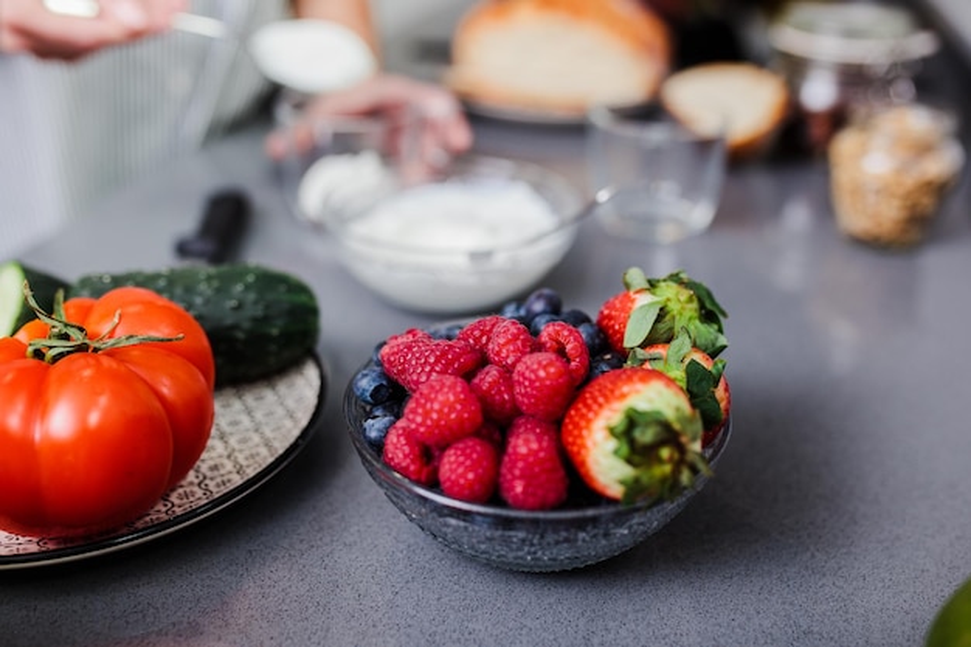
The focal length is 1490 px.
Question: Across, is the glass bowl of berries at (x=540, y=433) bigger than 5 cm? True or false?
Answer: true

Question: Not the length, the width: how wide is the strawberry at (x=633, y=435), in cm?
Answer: 4.4 cm

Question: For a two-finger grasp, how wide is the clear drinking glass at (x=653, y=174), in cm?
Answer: 8.3 cm

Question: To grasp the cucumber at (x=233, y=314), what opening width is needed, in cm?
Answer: 5.1 cm

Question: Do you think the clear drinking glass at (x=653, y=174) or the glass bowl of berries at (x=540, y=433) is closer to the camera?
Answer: the glass bowl of berries

